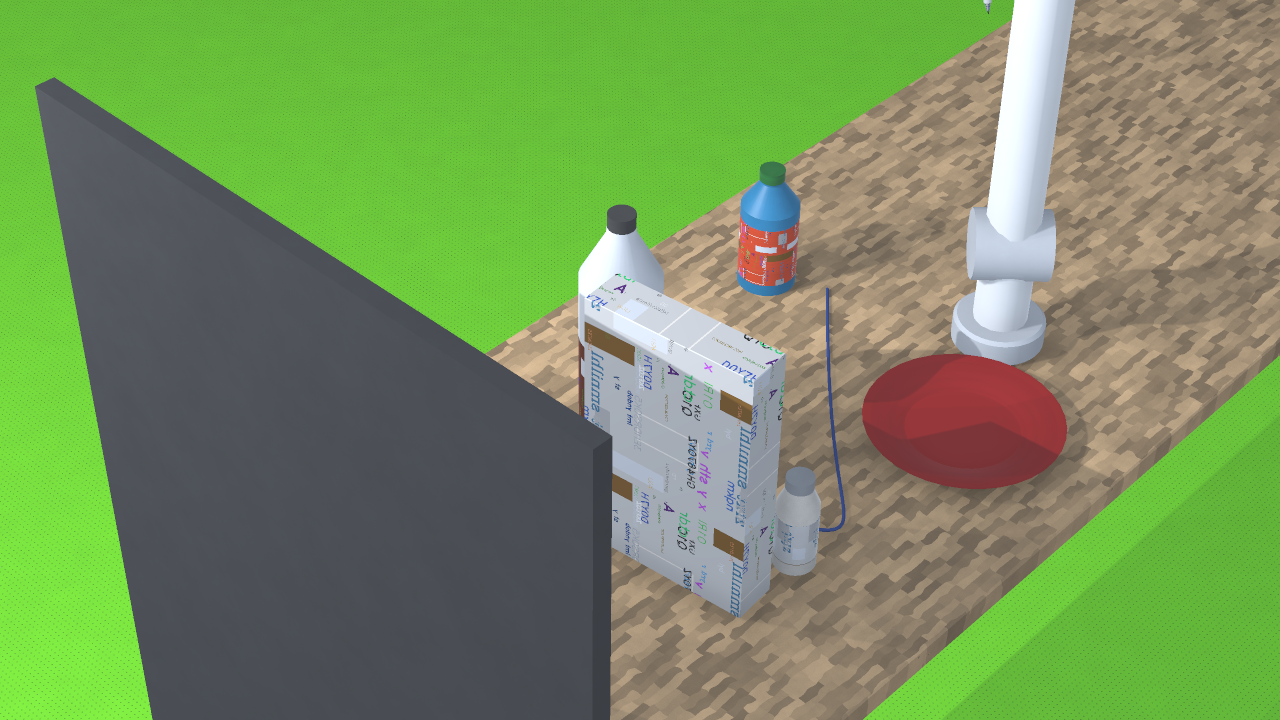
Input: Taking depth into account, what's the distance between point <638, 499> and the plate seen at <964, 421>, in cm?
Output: 43
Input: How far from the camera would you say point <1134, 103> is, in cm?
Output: 300
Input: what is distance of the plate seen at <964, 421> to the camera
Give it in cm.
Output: 250
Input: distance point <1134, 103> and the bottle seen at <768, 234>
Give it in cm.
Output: 67
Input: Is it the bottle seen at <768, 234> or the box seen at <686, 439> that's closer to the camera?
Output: box
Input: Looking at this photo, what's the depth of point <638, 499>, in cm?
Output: 228
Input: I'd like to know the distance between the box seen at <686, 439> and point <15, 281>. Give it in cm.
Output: 230
